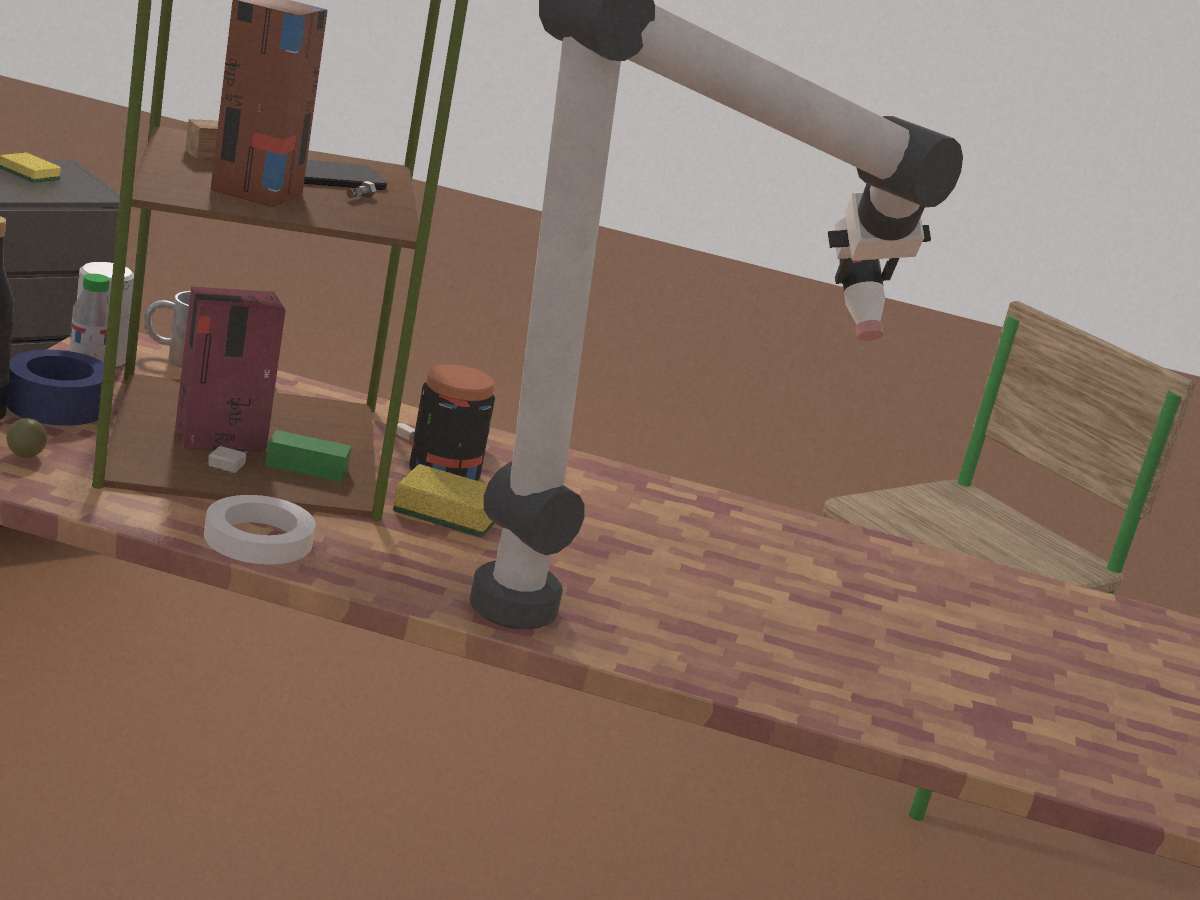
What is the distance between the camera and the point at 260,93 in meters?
1.774

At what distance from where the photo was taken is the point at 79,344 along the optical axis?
6.817ft

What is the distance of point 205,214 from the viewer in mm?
1757

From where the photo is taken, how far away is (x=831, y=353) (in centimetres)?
570.0

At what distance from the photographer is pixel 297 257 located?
550.9 cm

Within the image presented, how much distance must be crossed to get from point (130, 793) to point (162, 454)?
102.5 cm

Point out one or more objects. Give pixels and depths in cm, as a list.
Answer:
- bolt [362,190]: 190.5 cm

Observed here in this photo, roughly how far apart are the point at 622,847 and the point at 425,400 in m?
1.178

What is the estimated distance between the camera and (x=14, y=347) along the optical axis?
10.950ft

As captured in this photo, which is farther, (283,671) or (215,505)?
(283,671)

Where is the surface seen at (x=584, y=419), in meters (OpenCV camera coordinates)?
(-0.042, -0.083, 4.698)

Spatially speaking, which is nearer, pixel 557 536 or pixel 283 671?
pixel 557 536

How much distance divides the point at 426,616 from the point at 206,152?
59.9 centimetres

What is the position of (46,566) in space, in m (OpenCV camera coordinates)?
(-1.088, 0.229, 3.385)

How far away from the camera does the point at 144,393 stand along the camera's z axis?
6.869 feet

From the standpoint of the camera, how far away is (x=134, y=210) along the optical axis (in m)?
5.623

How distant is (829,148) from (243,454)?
75.3 cm

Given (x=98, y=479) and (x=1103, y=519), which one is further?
(x=1103, y=519)
